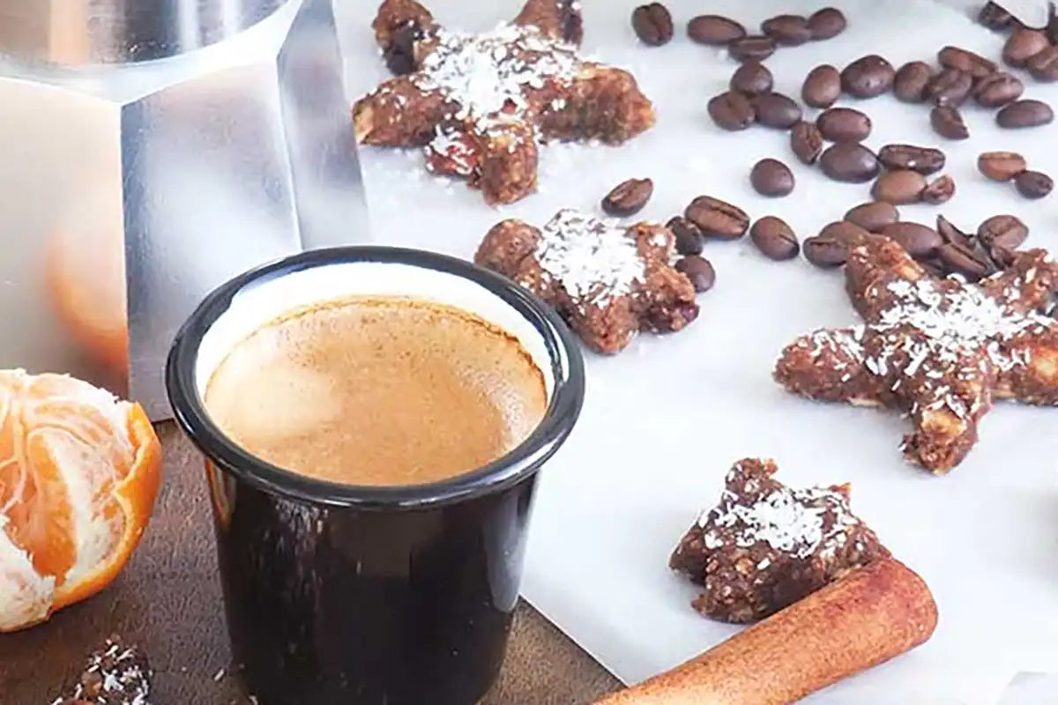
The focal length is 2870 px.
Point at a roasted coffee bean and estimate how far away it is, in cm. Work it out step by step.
Position in the image: (912, 158)
Edge pixels: (878, 154), (943, 162)
Apparent span = √((943 − 878)² + (162 − 154)²) = 65 px
Physical span ≈ 1.2 cm
Depth = focal length × physical span / apparent span = 2870 × 1.2 / 65 = 53.0 cm
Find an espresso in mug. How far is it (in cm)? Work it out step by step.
Position in the image: (379, 391)
Edge pixels: (204, 394), (544, 391)
Apparent span = √((544 − 204)² + (394 − 391)²) = 340 px
Physical span ≈ 4.7 cm
Depth = focal length × physical span / apparent span = 2870 × 4.7 / 340 = 39.7 cm
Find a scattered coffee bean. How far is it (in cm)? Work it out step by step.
Position in the image: (718, 218)
Edge pixels: (687, 207), (747, 227)
Apparent span = √((747 − 687)² + (227 − 207)²) = 63 px
Physical span ≈ 1.1 cm
Depth = focal length × physical span / apparent span = 2870 × 1.1 / 63 = 50.1 cm
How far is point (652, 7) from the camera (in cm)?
53.9
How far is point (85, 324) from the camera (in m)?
0.441
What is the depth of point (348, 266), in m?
0.409
